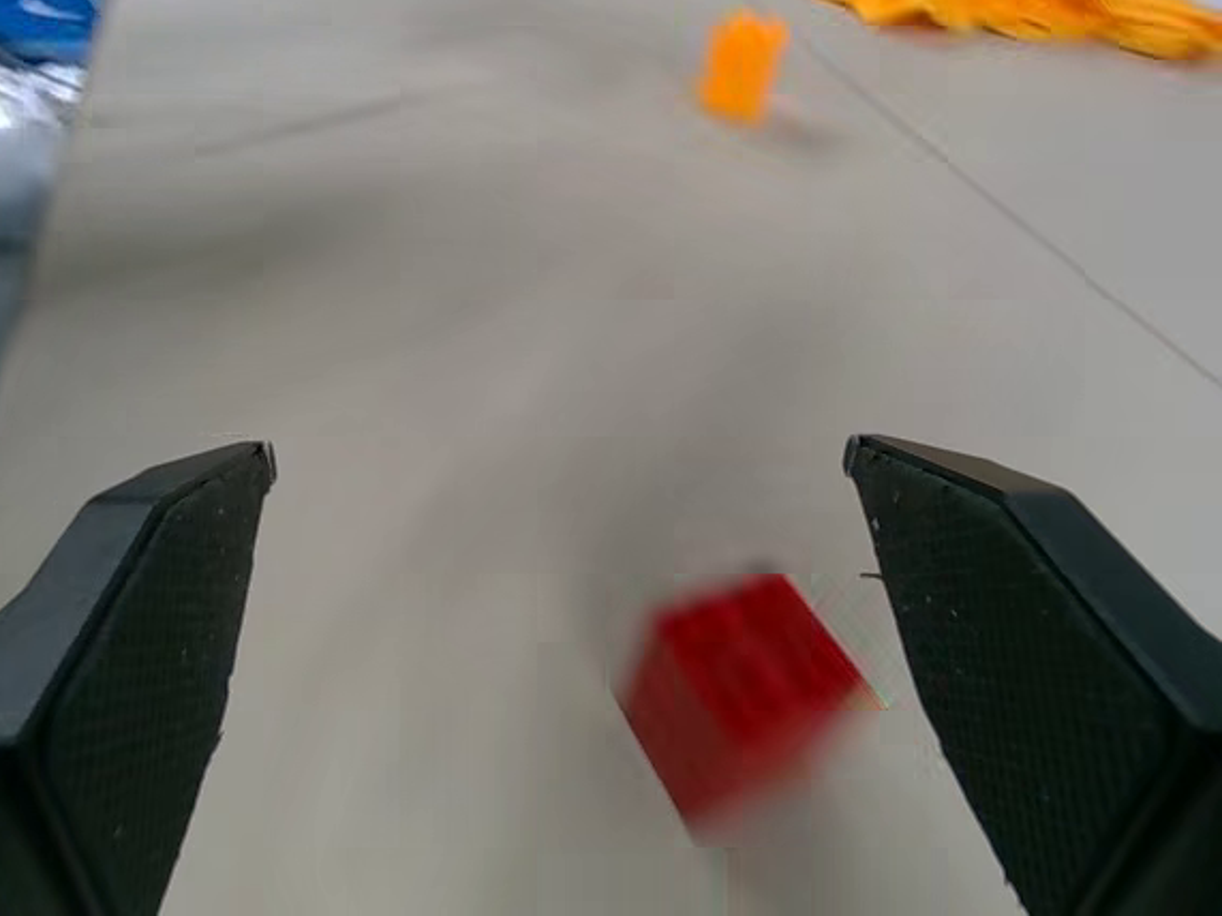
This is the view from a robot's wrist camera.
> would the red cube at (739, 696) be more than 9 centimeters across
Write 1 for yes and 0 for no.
0
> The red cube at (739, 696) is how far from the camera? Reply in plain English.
From the viewpoint of this photo, the red cube at (739, 696) is 0.154 meters away.
